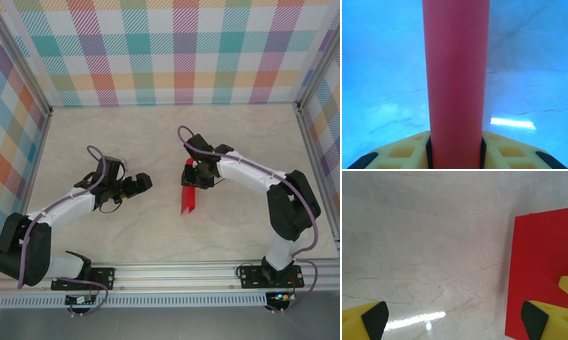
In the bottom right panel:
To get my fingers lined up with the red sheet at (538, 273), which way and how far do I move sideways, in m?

right 0.119 metres

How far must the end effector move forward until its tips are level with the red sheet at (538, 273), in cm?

9.5 centimetres

